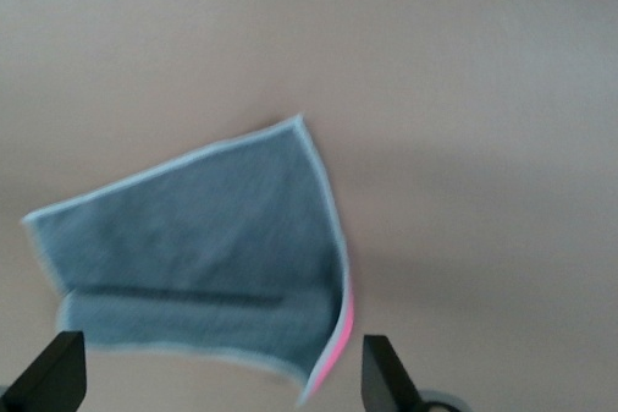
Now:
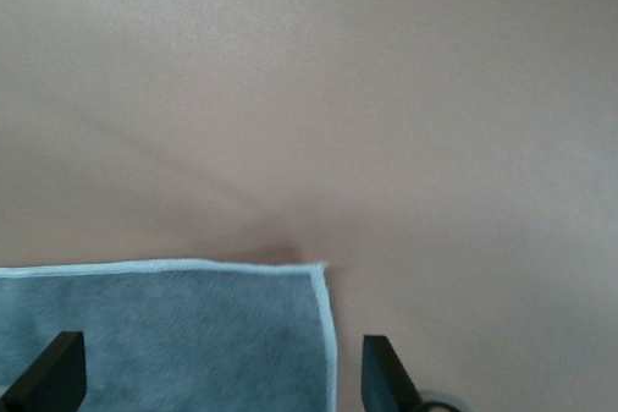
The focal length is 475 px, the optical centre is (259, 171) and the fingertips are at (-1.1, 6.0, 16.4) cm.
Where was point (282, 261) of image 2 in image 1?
[273, 123]
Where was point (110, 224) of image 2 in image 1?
[146, 139]
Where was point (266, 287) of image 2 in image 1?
[267, 148]
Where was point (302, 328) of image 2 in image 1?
[299, 168]
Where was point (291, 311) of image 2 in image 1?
[288, 159]
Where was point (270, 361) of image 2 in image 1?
[283, 200]
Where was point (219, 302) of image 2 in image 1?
[238, 170]
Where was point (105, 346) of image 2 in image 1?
[168, 226]
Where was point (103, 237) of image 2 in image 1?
[144, 150]
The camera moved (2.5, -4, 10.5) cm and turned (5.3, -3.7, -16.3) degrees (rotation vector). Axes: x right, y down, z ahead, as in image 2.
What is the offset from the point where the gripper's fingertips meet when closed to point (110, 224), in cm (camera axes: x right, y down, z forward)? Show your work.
Match in image 1: (146, 139)
Lens distortion: small
Corrected for the turn = (146, 139) rotated by (-5.3, 3.7, 16.3) degrees = (185, 157)
Parallax in x = 185 - 110 = 75 px
Pixels from centre = 185 - 259 = -74 px
Depth = (focal length · move right - pixels from centre · move ahead) / parallax = (475 · 2.5 - (-74) · 10.5) / 75 = (1187.5 - (-777)) / 75 = 1964.5 / 75 = 26.2 cm
Right of the camera = (x - centre x) · depth / focal length = (110 - 259) · 26.2 / 475 = -8.2 cm
Down from the camera = (y - centre y) · depth / focal length = (224 - 171) · 26.2 / 475 = 2.9 cm
From the fingertips = (right, down, depth) - fingertips = (-8.2, 2.9, 26.2) - (-1.1, 6.0, 16.4) = (-7.1, -3.1, 9.8) cm
If I closed now, would that point be between the fingertips? no
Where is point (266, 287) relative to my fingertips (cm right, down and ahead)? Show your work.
Match in image 1: (267, 148)
Lens distortion: small
Corrected for the turn = (267, 148) rotated by (-5.3, 3.7, 16.3) degrees = (297, 199)
Parallax in y = 199 - 287 = -88 px
Pixels from centre = 199 - 171 = 28 px
Depth = (focal length · move down - pixels from centre · move ahead) / parallax = (475 · (-4) - 28 · 10.5) / (-88) = (-1900 - 294) / (-88) = -2194 / (-88) = 24.9 cm
Right of the camera = (x - centre x) · depth / focal length = (266 - 259) · 24.9 / 475 = 0.4 cm
Down from the camera = (y - centre y) · depth / focal length = (287 - 171) · 24.9 / 475 = 6.1 cm
From the fingertips = (right, down, depth) - fingertips = (0.4, 6.1, 24.9) - (-1.1, 6.0, 16.4) = (1.5, 0.1, 8.5) cm
If I closed now, would that point be between the fingertips? no
